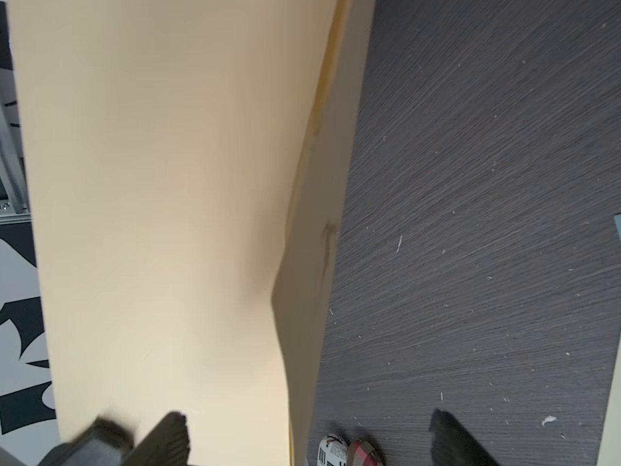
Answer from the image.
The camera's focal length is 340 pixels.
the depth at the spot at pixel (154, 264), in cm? 12.7 centimeters
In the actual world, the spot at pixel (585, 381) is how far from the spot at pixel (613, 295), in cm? 7.4 centimeters
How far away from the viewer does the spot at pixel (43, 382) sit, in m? 0.611 meters
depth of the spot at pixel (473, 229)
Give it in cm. 34.5 centimeters
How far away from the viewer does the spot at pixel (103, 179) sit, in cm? 11.9 centimeters
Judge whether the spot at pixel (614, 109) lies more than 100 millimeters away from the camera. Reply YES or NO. YES
